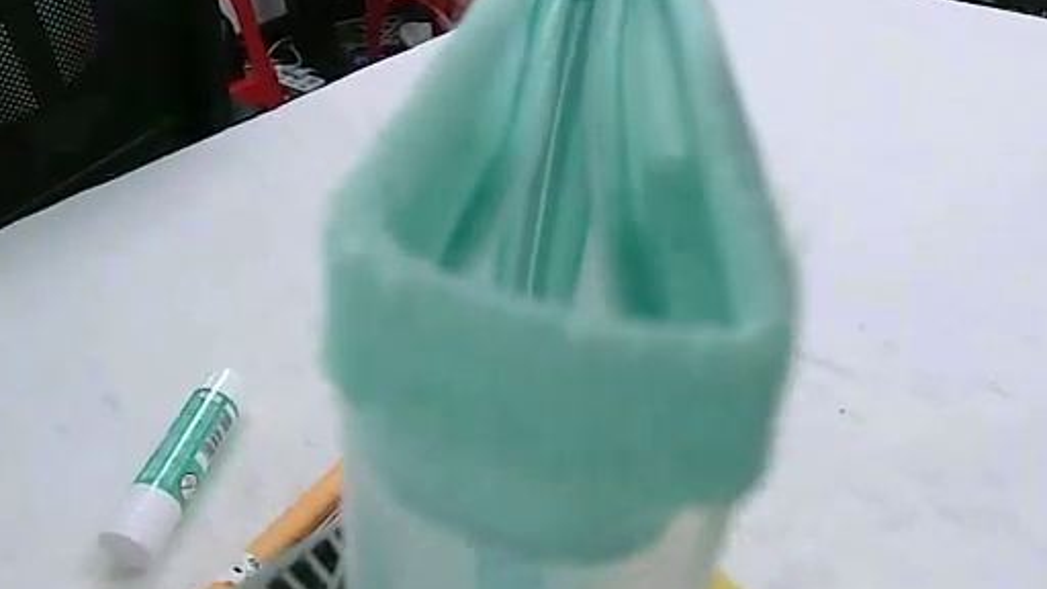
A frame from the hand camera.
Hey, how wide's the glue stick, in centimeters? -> ~2.1 cm
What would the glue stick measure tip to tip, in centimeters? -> ~8.7 cm
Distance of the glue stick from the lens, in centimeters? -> ~32.2 cm
